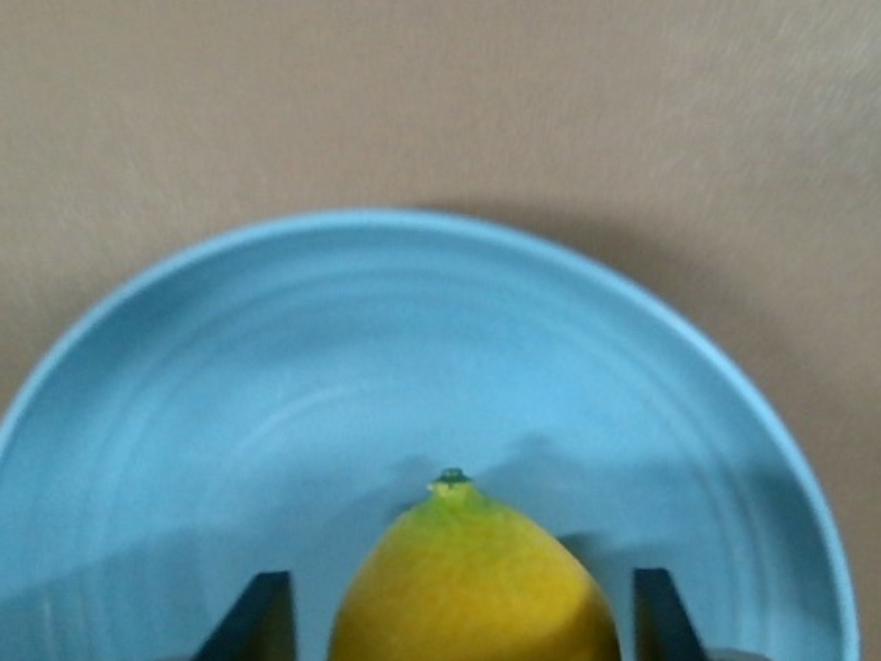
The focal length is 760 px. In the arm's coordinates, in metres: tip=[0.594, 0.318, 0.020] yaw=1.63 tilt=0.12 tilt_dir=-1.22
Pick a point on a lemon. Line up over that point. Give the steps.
Lemon: at (470, 640)
Where the gripper would land: (463, 593)
Offset right in the picture ≈ 0.007 m
Offset up in the picture ≈ 0.009 m (measured parallel to the ground, though from here the point appears below the landing spot)
Picture right, in the arm's axes = (cos(yaw), sin(yaw)) = (cos(1.63), sin(1.63)) = (-0.059, 0.998)
Picture up, in the arm's axes = (-sin(yaw), cos(yaw)) = (-0.998, -0.059)
Move = offset right × picture right + offset up × picture up = 0.007 × (-0.059, 0.998) + 0.009 × (-0.998, -0.059) = (-0.009, 0.006) m
Goal = tip + move = (0.594, 0.318) + (-0.009, 0.006) = (0.585, 0.324) m
Distance to move = √((-0.009)² + 0.006²) = 0.011 m
Lined up before moving (within 0.02 m)? 0.011 < 0.02, so yes
